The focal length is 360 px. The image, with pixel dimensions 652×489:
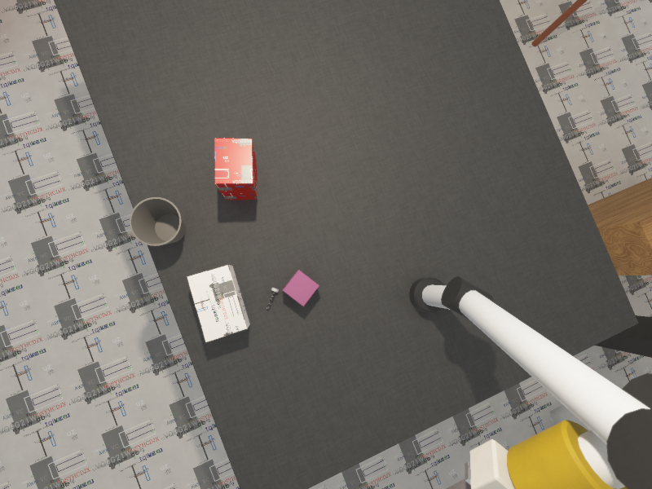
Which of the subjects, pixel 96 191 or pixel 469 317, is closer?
pixel 469 317

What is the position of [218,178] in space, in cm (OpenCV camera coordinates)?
(-18.0, -11.1, 60.5)

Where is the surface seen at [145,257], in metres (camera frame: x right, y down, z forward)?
(-0.677, 0.050, 1.363)

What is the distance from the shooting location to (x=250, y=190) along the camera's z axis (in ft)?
2.156

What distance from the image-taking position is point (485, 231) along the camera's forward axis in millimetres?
796

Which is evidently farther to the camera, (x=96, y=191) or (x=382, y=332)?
(x=96, y=191)

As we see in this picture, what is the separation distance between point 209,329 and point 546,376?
51.0cm

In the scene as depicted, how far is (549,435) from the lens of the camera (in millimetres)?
322

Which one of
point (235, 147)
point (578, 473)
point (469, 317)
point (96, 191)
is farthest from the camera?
point (96, 191)

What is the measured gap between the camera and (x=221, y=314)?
2.121 ft

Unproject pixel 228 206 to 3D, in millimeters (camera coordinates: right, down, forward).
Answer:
(-196, -76, 730)

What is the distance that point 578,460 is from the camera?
293 millimetres

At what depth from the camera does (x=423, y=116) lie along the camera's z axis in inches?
31.56

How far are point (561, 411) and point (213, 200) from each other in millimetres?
1594

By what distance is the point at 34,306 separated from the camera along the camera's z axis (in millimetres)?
1300

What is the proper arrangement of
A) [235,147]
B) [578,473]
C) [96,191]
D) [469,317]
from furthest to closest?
1. [96,191]
2. [235,147]
3. [469,317]
4. [578,473]

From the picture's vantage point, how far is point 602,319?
813 mm

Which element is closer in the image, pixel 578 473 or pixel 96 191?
pixel 578 473

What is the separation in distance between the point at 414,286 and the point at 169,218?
19.95 inches

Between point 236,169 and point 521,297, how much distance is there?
0.649m

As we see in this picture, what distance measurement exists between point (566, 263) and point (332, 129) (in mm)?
600

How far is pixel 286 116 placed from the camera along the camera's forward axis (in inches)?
30.00

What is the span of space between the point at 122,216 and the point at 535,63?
188.2cm
